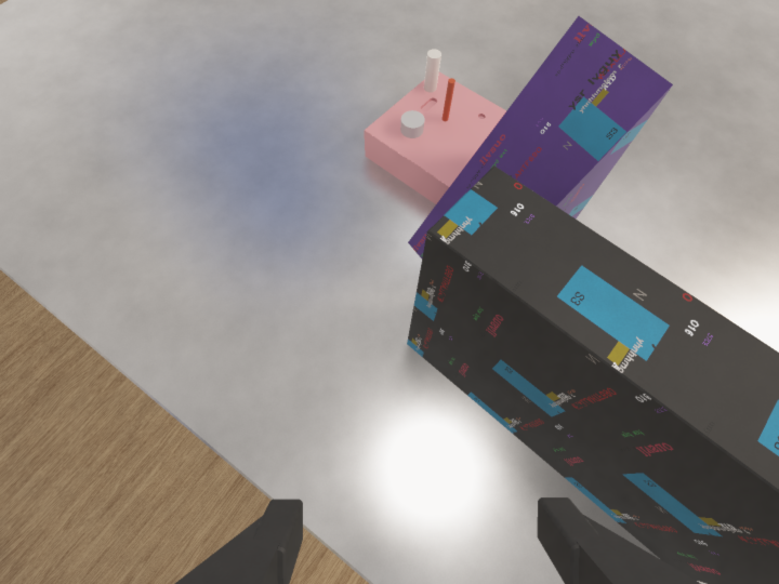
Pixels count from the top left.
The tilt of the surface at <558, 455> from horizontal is 90 degrees.
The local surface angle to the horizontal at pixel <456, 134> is 0 degrees.
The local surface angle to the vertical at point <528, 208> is 90 degrees.
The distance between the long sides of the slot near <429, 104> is 1 centimetre.
